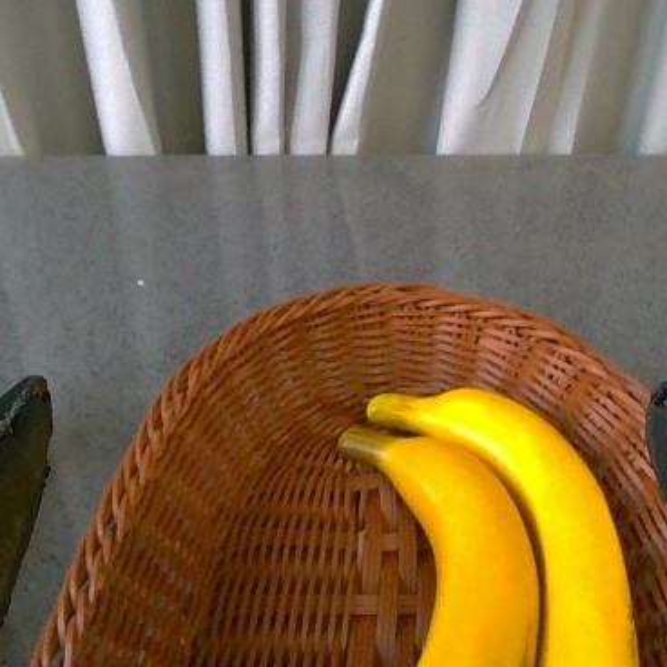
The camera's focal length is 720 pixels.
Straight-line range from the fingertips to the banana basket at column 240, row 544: 26 centimetres.
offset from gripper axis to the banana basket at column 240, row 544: 3 centimetres left, 22 centimetres down.
